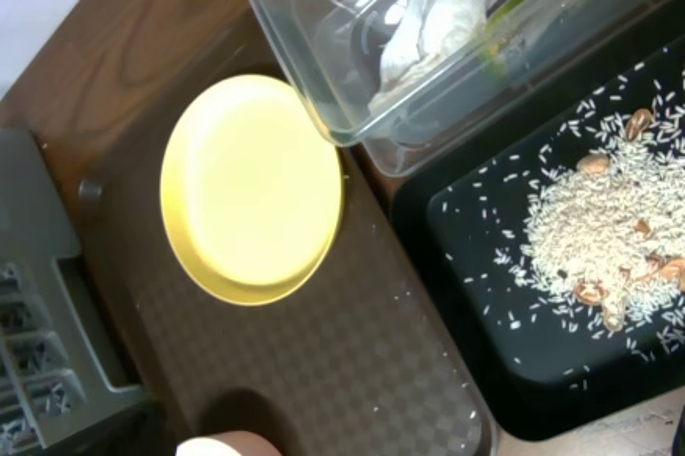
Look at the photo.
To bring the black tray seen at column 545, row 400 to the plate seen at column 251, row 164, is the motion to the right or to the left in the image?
Left.
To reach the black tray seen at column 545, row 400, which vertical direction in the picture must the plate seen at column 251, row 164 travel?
Down.
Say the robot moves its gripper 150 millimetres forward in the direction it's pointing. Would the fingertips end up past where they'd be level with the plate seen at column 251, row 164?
No.
